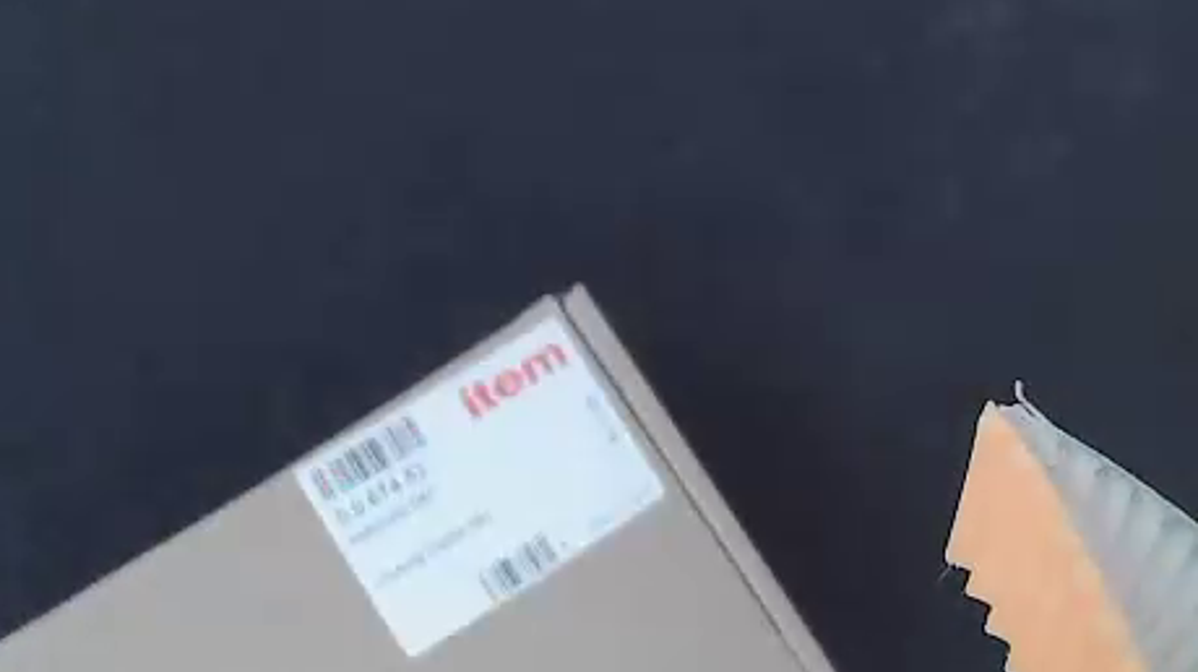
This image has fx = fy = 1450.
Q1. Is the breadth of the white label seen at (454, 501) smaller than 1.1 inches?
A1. No

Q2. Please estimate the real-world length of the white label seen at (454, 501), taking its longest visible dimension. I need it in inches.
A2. Approx. 2.5 inches

